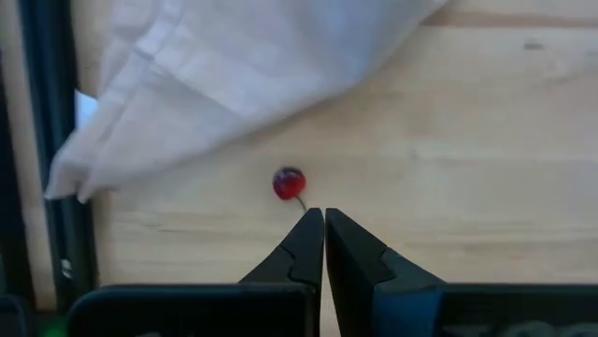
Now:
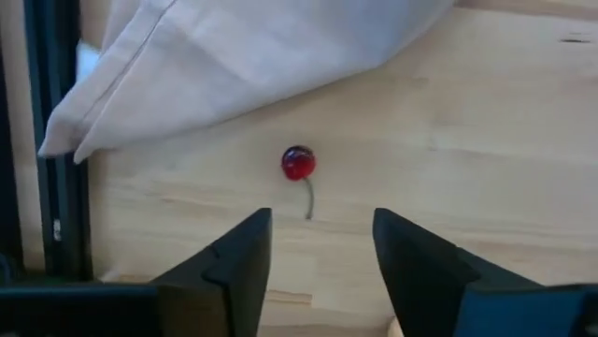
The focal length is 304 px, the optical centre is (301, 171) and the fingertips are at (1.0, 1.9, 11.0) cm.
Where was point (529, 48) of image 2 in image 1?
[495, 57]
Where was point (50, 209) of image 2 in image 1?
[58, 249]
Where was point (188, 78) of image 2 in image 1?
[179, 114]
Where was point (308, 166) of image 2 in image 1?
[298, 185]
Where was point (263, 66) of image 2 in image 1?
[247, 97]
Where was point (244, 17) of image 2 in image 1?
[226, 54]
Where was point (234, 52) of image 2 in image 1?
[219, 87]
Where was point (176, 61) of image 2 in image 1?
[167, 99]
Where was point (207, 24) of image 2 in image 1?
[193, 63]
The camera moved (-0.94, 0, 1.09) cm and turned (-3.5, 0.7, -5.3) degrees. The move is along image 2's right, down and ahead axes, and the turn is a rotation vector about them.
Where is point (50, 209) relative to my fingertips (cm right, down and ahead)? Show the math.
In image 1: (58, 249)
Lens distortion: small
With the camera's turn undone = (58, 249) rotated by (3.5, -0.7, 5.3) degrees = (49, 207)
Parallax in y = 207 − 209 = -2 px, too small to triangulate
Depth ≈ 20.7 cm
Right of the camera ≈ -17.3 cm
Down from the camera ≈ 2.6 cm
From the fingertips = (right, down, depth) − fingertips = (-17.3, 2.6, 20.7) − (1.0, 1.9, 11.0) = (-18.3, 0.7, 9.7) cm
Between the fingers? no
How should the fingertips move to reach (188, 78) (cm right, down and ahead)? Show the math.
In image 1: (179, 114)
Lens distortion: small
With the camera's turn undone = (179, 114) rotated by (3.5, -0.7, 5.3) degrees = (180, 83)
Parallax in x = 180 − 188 = -8 px, too small to triangulate
Depth ≈ 18.4 cm
Right of the camera = (x − centre x) × depth / focal length = (188 − 301) × 18.4 / 304 = -6.8 cm
Down from the camera = (y − centre y) × depth / focal length = (78 − 171) × 18.4 / 304 = -5.6 cm
From the fingertips = (right, down, depth) − fingertips = (-6.8, -5.6, 18.4) − (1.0, 1.9, 11.0) = (-7.8, -7.5, 7.4) cm
Between the fingers? no
